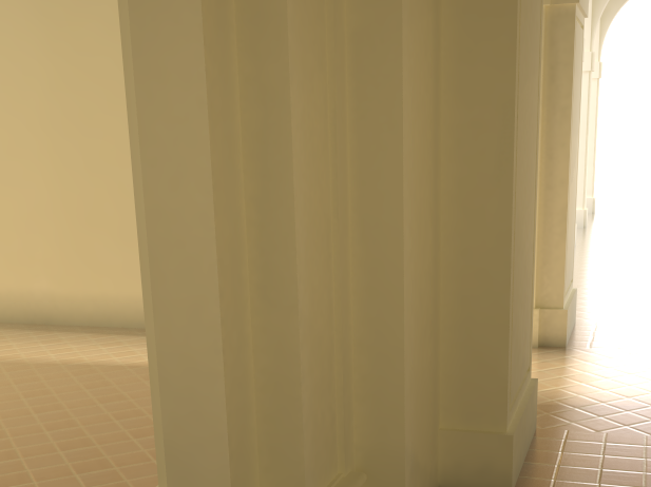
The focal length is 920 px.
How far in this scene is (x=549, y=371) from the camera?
363 inches

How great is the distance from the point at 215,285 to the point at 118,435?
3783 mm

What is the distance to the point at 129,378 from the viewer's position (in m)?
9.43

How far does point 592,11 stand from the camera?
22.1 m

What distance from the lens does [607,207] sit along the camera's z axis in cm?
2807

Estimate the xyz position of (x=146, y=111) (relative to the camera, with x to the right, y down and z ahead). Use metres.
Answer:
(-0.80, -0.58, 4.26)

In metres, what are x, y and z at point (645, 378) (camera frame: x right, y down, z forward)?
(3.09, 1.30, 8.85)

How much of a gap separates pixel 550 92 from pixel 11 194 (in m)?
6.95

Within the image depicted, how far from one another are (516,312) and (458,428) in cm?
88

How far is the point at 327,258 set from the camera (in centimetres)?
493

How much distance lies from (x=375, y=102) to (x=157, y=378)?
1.86 m

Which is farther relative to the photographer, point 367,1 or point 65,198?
point 65,198

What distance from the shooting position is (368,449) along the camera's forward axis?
5305 mm

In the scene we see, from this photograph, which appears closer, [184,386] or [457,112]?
[184,386]

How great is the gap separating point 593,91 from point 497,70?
21.2 m

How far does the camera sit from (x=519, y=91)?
5985 mm

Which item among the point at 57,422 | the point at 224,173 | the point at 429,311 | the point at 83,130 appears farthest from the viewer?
the point at 83,130

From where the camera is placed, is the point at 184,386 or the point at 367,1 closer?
the point at 184,386

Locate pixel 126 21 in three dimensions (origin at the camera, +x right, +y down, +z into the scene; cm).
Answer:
(-95, -104, 462)

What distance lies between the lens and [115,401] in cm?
861

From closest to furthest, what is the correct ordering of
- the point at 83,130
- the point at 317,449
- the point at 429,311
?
1. the point at 317,449
2. the point at 429,311
3. the point at 83,130

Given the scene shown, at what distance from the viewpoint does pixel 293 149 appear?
4450mm

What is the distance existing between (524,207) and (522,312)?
0.75 m
